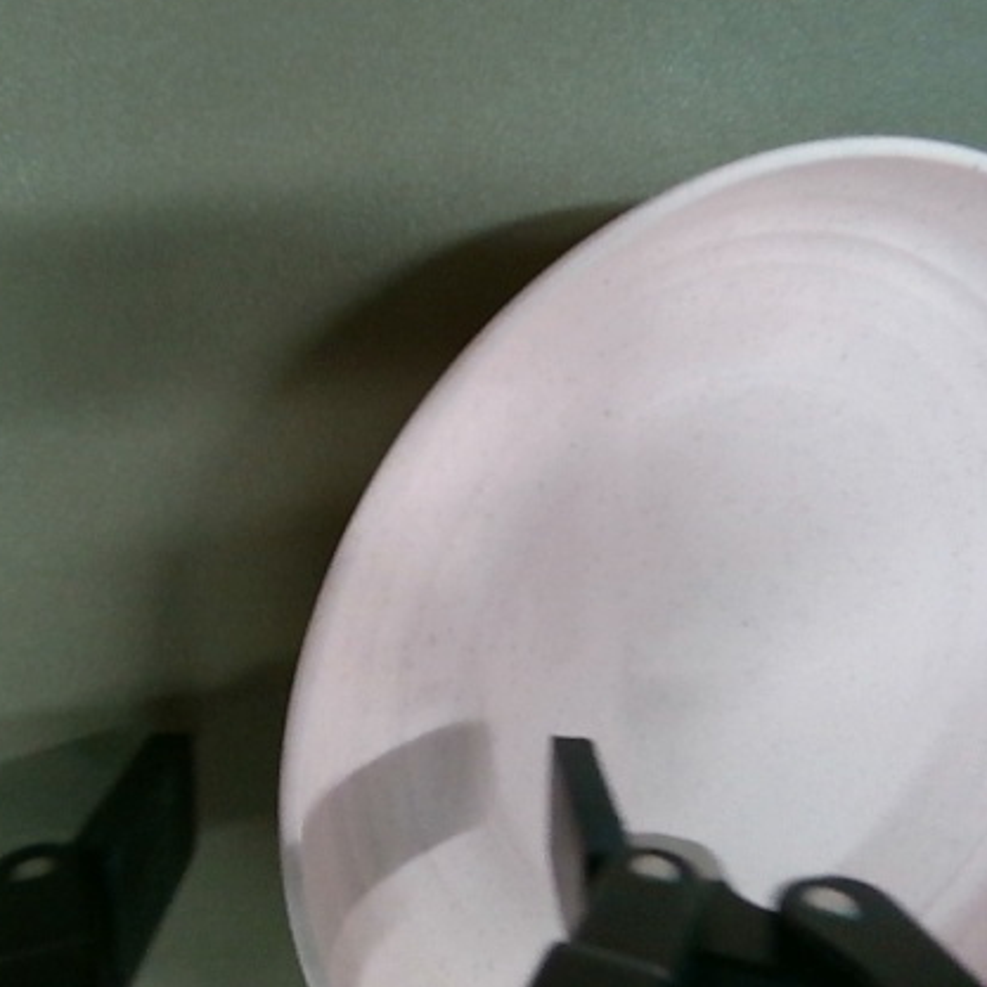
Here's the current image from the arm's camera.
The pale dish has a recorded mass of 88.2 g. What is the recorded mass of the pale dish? 88.2 g
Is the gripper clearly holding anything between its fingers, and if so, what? No, nothing is clearly gripped
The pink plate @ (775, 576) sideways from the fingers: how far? 3.2 inches right
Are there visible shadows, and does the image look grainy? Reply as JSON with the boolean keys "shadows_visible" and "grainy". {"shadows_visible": true, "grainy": true}
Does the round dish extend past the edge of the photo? Yes, it is cut off
